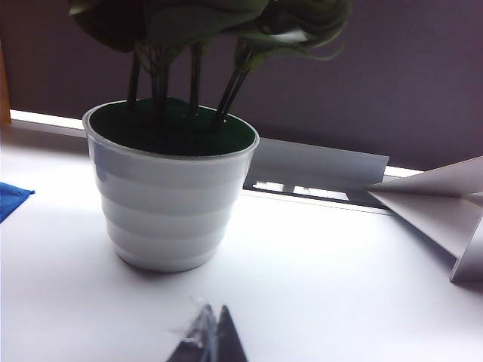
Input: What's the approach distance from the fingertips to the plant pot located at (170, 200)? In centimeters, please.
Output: 17.8cm
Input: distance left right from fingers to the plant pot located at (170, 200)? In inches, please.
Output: 2.3in to the left
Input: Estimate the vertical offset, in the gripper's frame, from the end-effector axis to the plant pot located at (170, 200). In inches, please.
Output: 2.9in down
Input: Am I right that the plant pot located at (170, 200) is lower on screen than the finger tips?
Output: no
